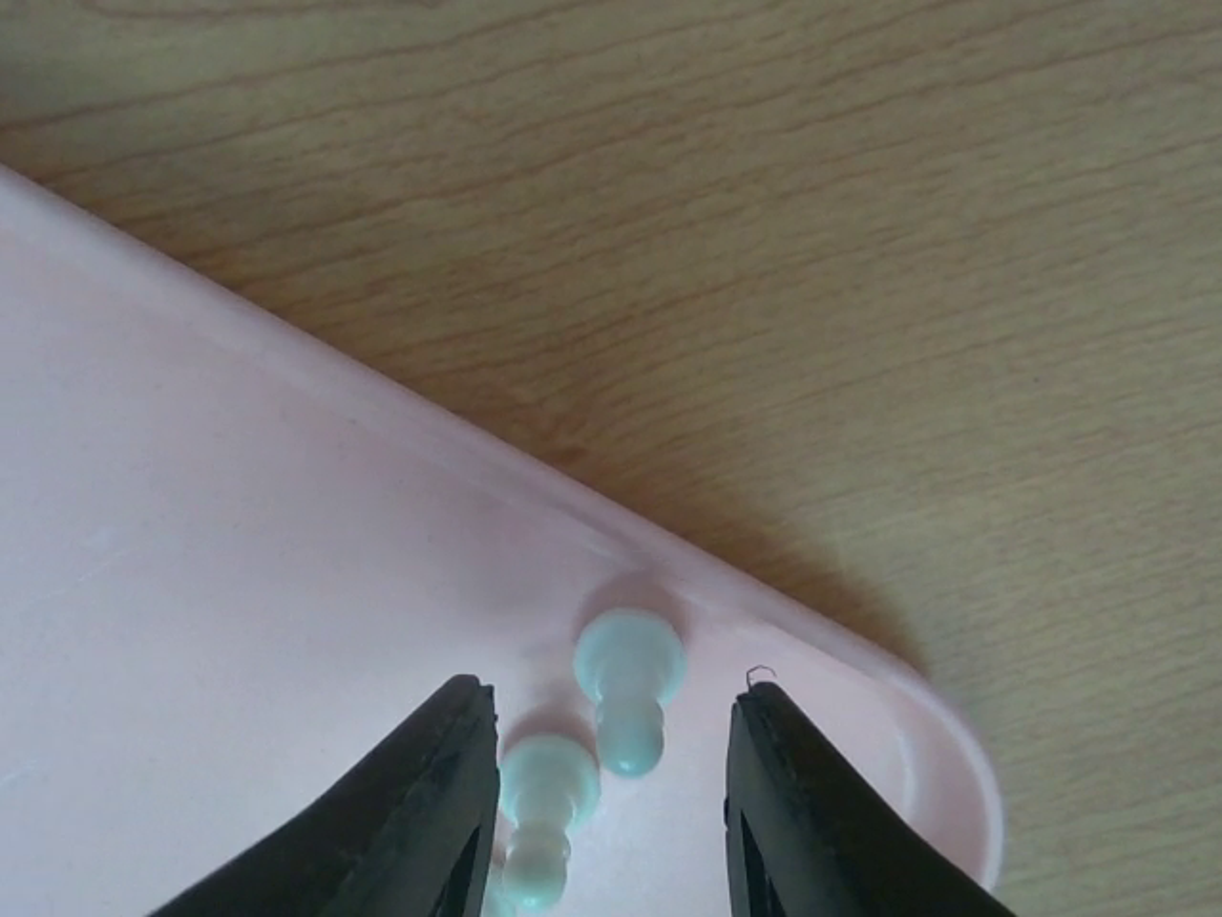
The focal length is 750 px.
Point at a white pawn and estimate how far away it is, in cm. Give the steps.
Location: (631, 660)
Opposite edges: (585, 693), (674, 693)
Span in pixels = 674 - 585 = 89 px
Real span ≈ 1.3 cm
Distance = focal length · real span / span in pixels = 750 · 1.3 / 89 = 11.0 cm
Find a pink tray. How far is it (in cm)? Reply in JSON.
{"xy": [260, 545], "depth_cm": 10.6}
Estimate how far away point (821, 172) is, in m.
0.094
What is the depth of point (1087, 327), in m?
0.098
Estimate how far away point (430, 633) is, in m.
0.110
